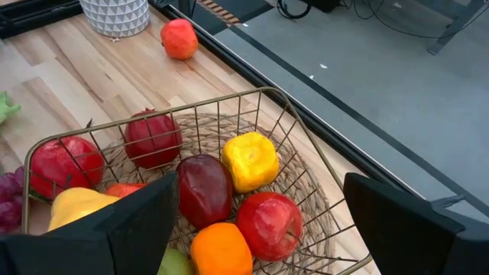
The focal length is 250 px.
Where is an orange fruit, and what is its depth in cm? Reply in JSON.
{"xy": [219, 249], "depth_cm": 25.7}
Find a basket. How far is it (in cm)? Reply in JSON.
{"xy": [204, 114], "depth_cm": 44.0}
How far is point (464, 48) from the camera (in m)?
2.149
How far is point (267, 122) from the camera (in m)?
0.461
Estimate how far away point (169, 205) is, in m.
0.091
